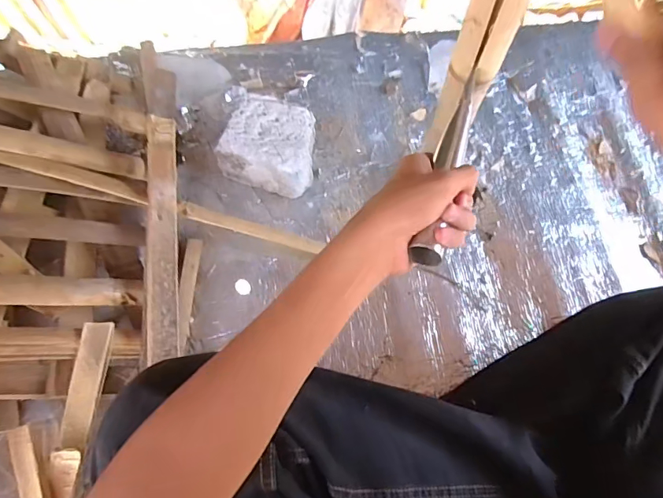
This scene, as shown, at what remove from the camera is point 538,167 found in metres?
0.701

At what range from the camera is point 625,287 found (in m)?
0.622

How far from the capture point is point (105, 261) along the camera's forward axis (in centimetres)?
59.3

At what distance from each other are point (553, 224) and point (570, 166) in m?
0.122

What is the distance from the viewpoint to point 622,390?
1.334 feet

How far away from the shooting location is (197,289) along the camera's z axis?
0.618 metres

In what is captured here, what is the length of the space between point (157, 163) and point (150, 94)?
0.612 ft

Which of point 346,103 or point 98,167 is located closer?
point 98,167

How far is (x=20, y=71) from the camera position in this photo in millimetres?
662

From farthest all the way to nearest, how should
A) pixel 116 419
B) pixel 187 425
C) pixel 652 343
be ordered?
1. pixel 652 343
2. pixel 116 419
3. pixel 187 425

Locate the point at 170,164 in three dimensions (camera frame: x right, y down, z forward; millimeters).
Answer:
(-212, -112, 603)

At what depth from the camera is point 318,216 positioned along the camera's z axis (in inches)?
26.50

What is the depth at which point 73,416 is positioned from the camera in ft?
1.635

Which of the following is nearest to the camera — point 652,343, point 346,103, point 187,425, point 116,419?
point 187,425

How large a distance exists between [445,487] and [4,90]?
0.701m

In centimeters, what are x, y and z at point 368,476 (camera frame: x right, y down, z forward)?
(3.2, 19.3, 38.3)

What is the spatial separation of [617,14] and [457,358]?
1.410 feet

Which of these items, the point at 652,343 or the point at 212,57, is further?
the point at 212,57

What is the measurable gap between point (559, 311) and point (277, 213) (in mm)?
423

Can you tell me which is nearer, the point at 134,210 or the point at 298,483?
the point at 298,483

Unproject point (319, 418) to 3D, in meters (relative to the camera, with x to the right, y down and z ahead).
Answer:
(-0.010, 0.147, 0.393)

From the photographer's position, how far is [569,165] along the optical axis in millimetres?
707

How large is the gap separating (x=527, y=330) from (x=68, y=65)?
2.513 feet
